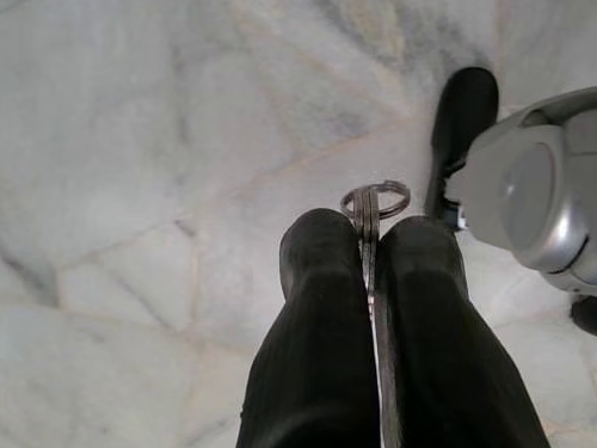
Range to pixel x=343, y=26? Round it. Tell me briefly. The distance from the camera to pixel x=343, y=26 is 0.58 metres.
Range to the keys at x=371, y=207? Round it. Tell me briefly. The distance from the camera to the keys at x=371, y=207 is 0.10 metres.
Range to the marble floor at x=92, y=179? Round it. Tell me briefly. The distance from the camera to the marble floor at x=92, y=179 is 0.69 metres.
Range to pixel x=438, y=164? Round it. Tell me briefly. The distance from the camera to pixel x=438, y=164 is 0.60 metres.
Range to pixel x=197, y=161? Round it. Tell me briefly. The distance from the camera to pixel x=197, y=161 is 0.66 metres.
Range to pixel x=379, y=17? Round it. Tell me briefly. The distance from the camera to pixel x=379, y=17 is 0.57 metres.
